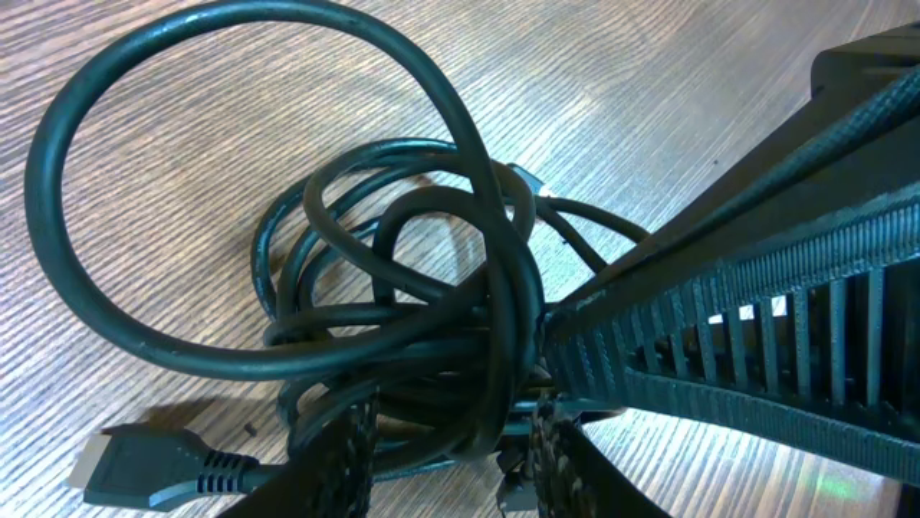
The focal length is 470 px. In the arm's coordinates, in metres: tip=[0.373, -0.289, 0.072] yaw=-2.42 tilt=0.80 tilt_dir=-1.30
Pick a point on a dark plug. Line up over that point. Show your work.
Dark plug: pixel (144, 464)
Where the gripper would land: (425, 418)
Gap right in the image ≈ -0.062 m
Gap up in the image ≈ -0.015 m
Image right, in the arm's axes = (cos(yaw), sin(yaw)) = (cos(-2.42), sin(-2.42)) = (-0.751, -0.661)
Image up, in the arm's axes = (-sin(yaw), cos(yaw)) = (0.661, -0.751)
Move = gap right · image right + gap up · image up = -0.062 · (-0.751, -0.661) + (-0.015) · (0.661, -0.751) = (0.037, 0.052) m
Goal = tip + move = (0.373, -0.289) + (0.037, 0.052) = (0.410, -0.237) m
Distance to move = √(0.037² + 0.052²) = 0.064 m
Lined up already (within 0.02 m)? 0.064 ≥ 0.02, so no
